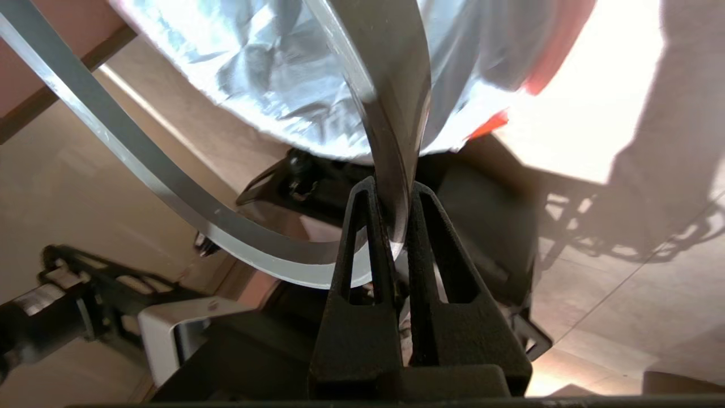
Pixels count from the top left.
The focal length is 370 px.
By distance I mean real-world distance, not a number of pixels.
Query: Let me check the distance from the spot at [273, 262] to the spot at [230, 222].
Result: I'd say 4.3 cm.
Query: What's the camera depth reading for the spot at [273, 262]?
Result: About 20.1 cm from the camera.
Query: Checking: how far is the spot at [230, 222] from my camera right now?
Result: Looks like 22.2 cm.
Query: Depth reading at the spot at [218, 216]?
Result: Somewhere near 22.3 cm.
